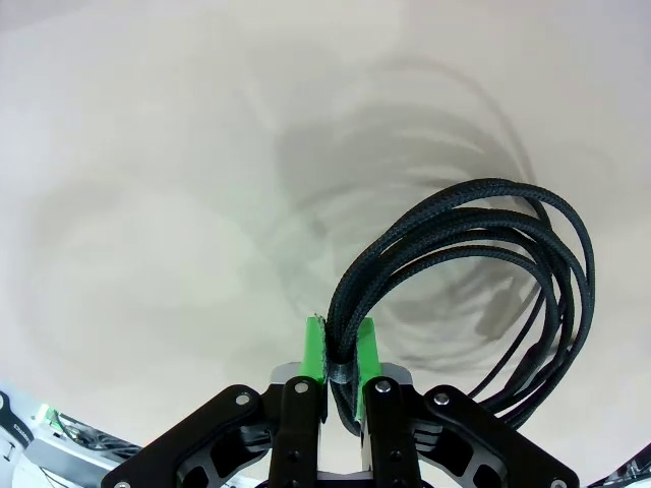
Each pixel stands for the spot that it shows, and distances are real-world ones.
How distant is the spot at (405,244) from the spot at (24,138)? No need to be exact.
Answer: Estimated: 8in.
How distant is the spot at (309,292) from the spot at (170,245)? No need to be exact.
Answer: Estimated: 3in.
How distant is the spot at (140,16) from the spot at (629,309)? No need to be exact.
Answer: Estimated: 13in.
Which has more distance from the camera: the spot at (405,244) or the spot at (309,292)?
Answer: It would be the spot at (309,292).
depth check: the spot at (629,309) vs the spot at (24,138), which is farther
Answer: I think the spot at (629,309).
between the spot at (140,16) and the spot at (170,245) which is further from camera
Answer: The spot at (170,245) lies farther out.
